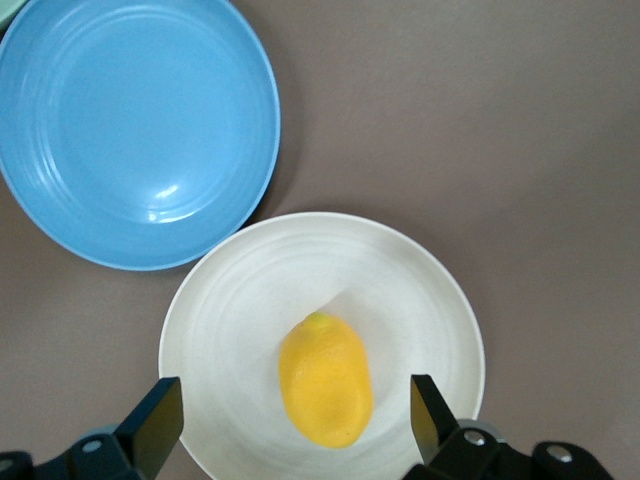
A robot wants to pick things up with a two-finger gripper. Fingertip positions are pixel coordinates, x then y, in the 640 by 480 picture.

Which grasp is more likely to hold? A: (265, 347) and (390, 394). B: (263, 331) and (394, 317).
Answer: A

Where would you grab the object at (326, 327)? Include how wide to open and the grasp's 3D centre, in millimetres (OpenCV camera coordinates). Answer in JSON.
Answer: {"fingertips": [[272, 384], [384, 357]], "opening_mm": 78, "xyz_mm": [3, 86, 255]}

